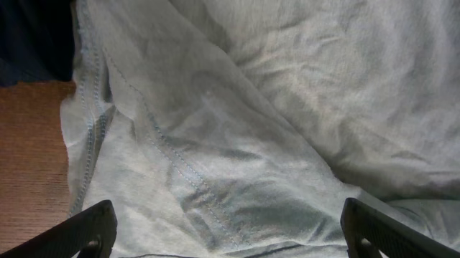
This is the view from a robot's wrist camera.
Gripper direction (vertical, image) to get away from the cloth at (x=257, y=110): down.
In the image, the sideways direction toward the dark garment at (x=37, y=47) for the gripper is left.
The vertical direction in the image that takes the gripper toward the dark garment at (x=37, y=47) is up.
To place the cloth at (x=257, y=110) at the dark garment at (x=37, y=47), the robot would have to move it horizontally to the left in the image.
